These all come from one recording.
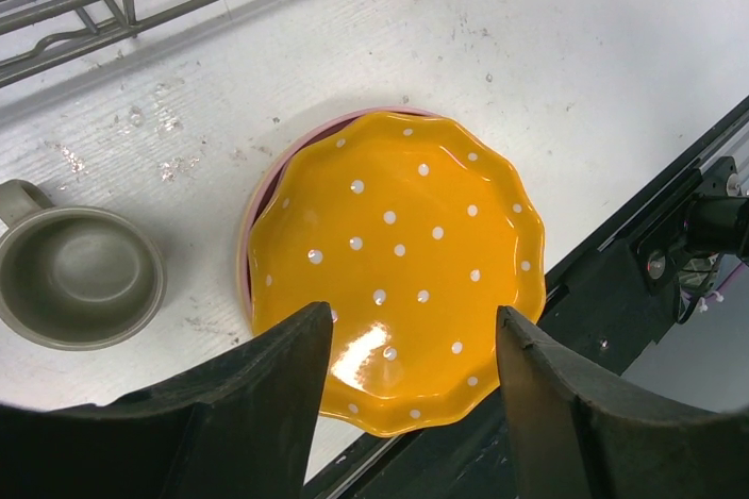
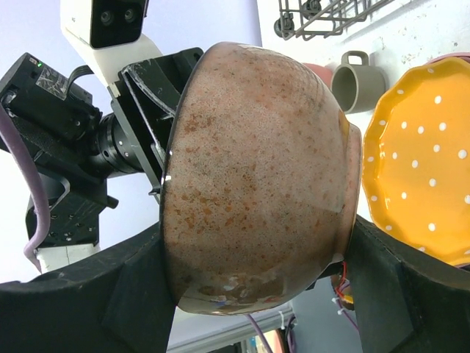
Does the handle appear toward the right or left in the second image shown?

right

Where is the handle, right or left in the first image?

left

